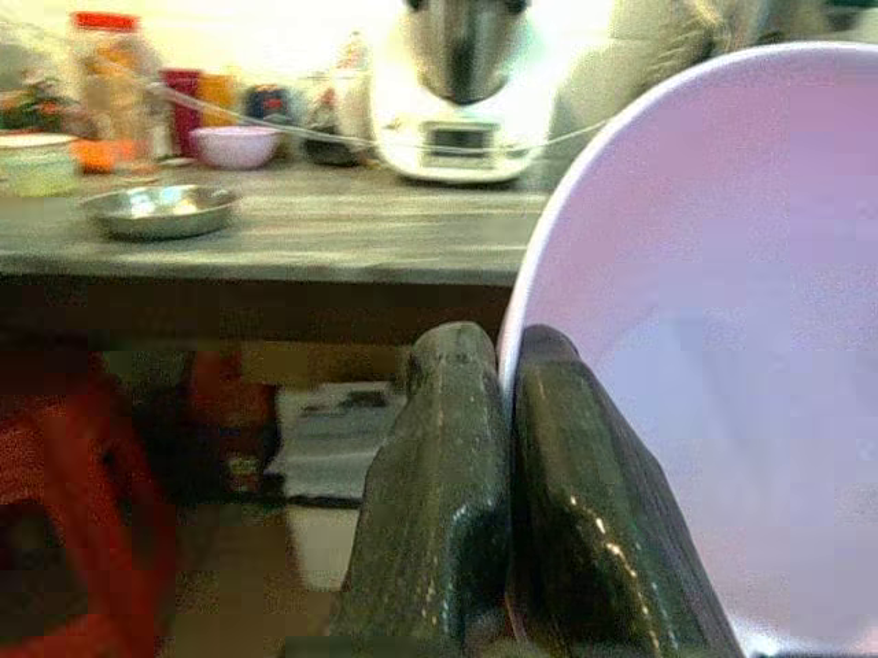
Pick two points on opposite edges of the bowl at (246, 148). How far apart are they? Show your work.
Real span ≈ 12.8 cm
Edge pixels: (198, 148), (275, 148)
Apparent span = 275 - 198 = 77 px
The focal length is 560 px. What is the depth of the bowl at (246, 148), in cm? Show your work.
Distance = focal length * real span / apparent span = 560 * 12.8 / 77 = 93.1 cm
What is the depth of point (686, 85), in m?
0.092
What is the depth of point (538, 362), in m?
0.078
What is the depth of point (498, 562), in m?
0.061
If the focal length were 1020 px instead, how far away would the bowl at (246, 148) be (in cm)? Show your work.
Distance = focal length * real span / apparent span = 1020 * 12.8 / 77 = 169.6 cm
